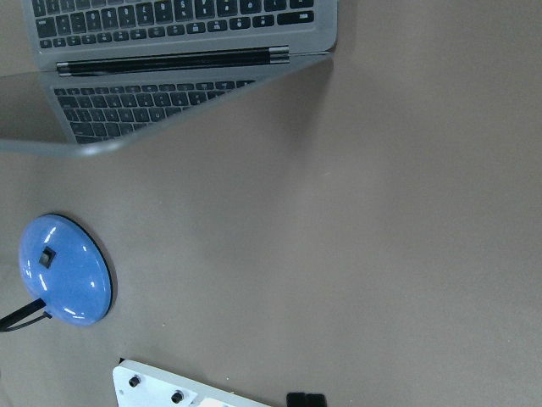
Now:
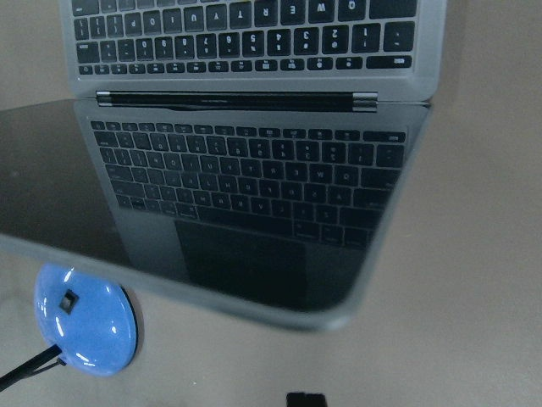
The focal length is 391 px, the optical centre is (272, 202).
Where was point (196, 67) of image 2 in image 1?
[138, 34]
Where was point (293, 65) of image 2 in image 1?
[218, 26]
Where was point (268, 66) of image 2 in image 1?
[197, 29]
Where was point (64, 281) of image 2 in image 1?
[45, 241]
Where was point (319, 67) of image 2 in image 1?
[239, 26]
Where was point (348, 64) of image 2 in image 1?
[262, 22]
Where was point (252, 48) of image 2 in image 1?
[183, 13]
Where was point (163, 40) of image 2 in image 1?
[108, 11]
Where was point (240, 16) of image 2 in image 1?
out of view
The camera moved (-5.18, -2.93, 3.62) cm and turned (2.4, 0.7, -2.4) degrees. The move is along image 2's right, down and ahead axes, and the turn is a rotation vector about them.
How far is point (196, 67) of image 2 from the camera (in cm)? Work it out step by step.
In image 1: (138, 34)
Lens distortion: small
With the camera's turn undone = (138, 34) rotated by (-2.4, -0.7, 2.4) degrees = (142, 47)
Disparity in x = 142 - 196 = -54 px
Pixels from centre = 142 - 272 = -130 px
Depth = (focal length * move right - pixels from centre * move ahead) / disparity = (391 * (-5.18) - (-130) * 3.62) / (-54) = (-2025.38 - (-470.6)) / (-54) = -1554.78 / (-54) = 28.8 cm
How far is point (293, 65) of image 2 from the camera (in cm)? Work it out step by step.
In image 1: (218, 26)
Lens distortion: small
With the camera's turn undone = (218, 26) rotated by (-2.4, -0.7, 2.4) degrees = (221, 43)
Disparity in x = 221 - 293 = -72 px
Pixels from centre = 221 - 272 = -51 px
Depth = (focal length * move right - pixels from centre * move ahead) / disparity = (391 * (-5.18) - (-51) * 3.62) / (-72) = (-2025.38 - (-184.62)) / (-72) = -1840.76 / (-72) = 25.6 cm
